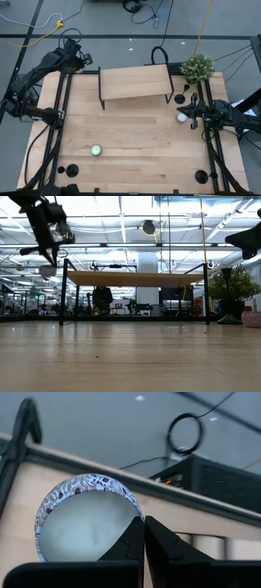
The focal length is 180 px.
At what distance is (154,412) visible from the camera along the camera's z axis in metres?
1.307

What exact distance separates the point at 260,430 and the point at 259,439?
9.3cm

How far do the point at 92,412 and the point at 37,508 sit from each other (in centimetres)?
104.7

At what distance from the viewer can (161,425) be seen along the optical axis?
130.5 centimetres

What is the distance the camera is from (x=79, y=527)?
109 mm

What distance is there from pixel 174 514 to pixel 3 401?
111.0 centimetres

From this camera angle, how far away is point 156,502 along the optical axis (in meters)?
0.333

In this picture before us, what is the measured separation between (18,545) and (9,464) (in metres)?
0.116

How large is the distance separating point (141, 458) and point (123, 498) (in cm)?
111.5

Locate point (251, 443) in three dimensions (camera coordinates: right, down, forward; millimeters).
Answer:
(1071, -410, 1576)

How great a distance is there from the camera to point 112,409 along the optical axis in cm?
120.6

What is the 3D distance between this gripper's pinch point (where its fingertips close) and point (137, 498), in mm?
211

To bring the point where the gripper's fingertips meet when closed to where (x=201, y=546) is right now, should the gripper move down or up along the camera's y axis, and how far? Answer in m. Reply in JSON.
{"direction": "down", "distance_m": 0.085}

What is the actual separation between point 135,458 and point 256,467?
1.118 m

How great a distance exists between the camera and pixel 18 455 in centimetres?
24.0

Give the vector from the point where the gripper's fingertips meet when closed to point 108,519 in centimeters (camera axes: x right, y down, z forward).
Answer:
(-2.0, -0.1, 0.2)

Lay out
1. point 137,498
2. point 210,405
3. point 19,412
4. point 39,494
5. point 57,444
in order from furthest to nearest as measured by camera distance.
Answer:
point 210,405 > point 57,444 > point 137,498 > point 39,494 > point 19,412

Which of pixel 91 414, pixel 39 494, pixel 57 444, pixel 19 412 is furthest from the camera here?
pixel 91 414

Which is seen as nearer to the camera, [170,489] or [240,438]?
[170,489]

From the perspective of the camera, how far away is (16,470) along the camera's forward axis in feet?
0.840

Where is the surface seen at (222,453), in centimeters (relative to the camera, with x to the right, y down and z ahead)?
(74.3, -29.1, 143.8)

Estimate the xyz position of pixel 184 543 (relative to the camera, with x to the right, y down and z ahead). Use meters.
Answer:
(0.021, 0.021, 0.070)

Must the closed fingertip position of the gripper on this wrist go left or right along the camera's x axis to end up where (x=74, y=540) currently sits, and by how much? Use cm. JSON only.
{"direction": "left", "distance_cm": 4.2}

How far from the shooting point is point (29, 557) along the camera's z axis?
0.809 feet

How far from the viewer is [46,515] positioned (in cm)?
9.6

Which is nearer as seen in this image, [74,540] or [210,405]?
[74,540]

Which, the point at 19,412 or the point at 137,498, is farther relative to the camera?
the point at 137,498
